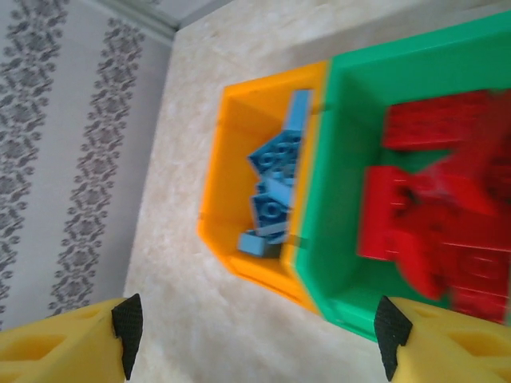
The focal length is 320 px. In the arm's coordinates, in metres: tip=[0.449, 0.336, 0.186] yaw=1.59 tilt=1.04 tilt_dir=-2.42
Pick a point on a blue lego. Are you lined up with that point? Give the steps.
Blue lego: at (299, 107)
Going straight down, the gripper lands at: (431, 296)
Offset right in the picture ≈ -0.060 m
Offset up in the picture ≈ 0.137 m
Picture right, in the arm's axes = (cos(yaw), sin(yaw)) = (cos(1.59), sin(1.59)) = (-0.019, 1.000)
Picture up, in the arm's axes = (-sin(yaw), cos(yaw)) = (-1.000, -0.019)
Move = offset right * picture right + offset up * picture up = -0.060 * (-0.019, 1.000) + 0.137 * (-1.000, -0.019) = (-0.136, -0.063) m
New position = tip + move = (0.449, 0.336) + (-0.136, -0.063) = (0.313, 0.273) m
Length of the move = sqrt((-0.136)^2 + (-0.063)^2) = 0.150 m
Lined up (within 0.02 m)? 0.150 >= 0.02, so no
